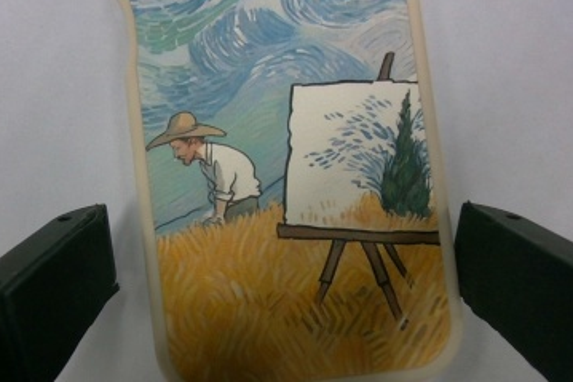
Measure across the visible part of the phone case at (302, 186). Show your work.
Physical span ≈ 8.4 cm
Endpoints: (141, 200), (442, 175)
Span in the image = √((442 - 141)² + (200 - 175)²) = 302 px
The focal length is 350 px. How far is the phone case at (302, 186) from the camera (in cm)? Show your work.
Depth = focal length · physical span / span in the image = 350 · 8.4 / 302 = 9.7 cm
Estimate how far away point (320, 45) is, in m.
0.09
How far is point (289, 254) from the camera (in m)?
0.09
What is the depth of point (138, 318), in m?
0.10
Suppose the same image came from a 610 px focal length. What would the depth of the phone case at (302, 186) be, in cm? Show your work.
Depth = focal length · physical span / span in the image = 610 · 8.4 / 302 = 17.0 cm
